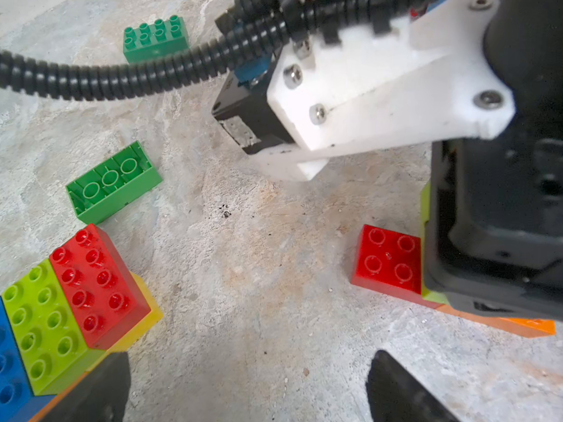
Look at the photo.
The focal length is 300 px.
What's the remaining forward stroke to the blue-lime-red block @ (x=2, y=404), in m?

0.023 metres

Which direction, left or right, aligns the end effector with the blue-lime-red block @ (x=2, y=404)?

left

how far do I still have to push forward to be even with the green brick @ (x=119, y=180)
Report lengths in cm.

14.1 centimetres

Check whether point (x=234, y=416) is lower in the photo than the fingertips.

yes

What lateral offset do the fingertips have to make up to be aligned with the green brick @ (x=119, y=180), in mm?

left 97 millimetres

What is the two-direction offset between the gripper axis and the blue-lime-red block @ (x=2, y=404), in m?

left 0.119 metres / down 0.064 metres

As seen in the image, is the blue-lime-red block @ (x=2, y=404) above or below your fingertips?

below

